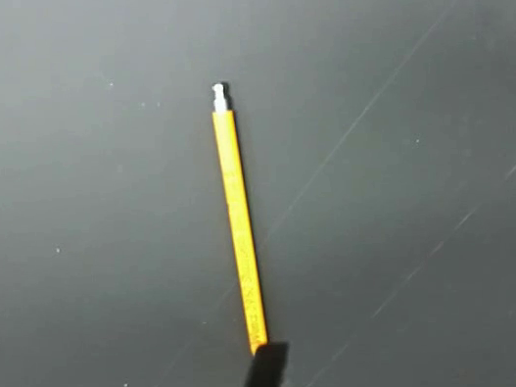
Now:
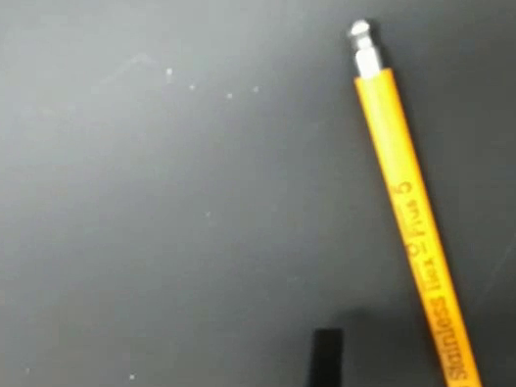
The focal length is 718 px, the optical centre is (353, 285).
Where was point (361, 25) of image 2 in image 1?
[218, 86]
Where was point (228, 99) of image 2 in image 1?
[142, 106]
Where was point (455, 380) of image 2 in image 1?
[245, 282]
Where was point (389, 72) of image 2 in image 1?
[231, 114]
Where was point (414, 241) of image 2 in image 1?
[232, 203]
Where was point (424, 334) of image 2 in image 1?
[232, 254]
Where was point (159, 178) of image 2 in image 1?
[94, 141]
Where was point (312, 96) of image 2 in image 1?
[189, 114]
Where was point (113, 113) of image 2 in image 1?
[73, 99]
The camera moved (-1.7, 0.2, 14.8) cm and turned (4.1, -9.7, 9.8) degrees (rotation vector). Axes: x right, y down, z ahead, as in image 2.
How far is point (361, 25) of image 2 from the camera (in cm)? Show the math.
In image 1: (218, 86)
Lens distortion: small
Corrected for the turn = (218, 86) rotated by (-4.1, 9.7, -9.8) degrees = (315, 158)
Shift in y = 158 − 25 = 133 px
Pixels from centre = 158 − 285 = -127 px
Depth = (focal length × move down − pixels from centre × move ahead) / shift = (718 × 0.2 − (-127) × 14.8) / 133 = (143.6 − (-1879.6)) / 133 = 2023.2 / 133 = 15.2 cm
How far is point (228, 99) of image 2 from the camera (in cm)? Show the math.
In image 1: (142, 106)
Lens distortion: small
Corrected for the turn = (142, 106) rotated by (-4.1, 9.7, -9.8) degrees = (249, 191)
Shift in y = 191 − 99 = 92 px
Pixels from centre = 191 − 285 = -94 px
Depth = (focal length × move down − pixels from centre × move ahead) / shift = (718 × 0.2 − (-94) × 14.8) / 92 = (143.6 − (-1391.2)) / 92 = 1534.8 / 92 = 16.7 cm
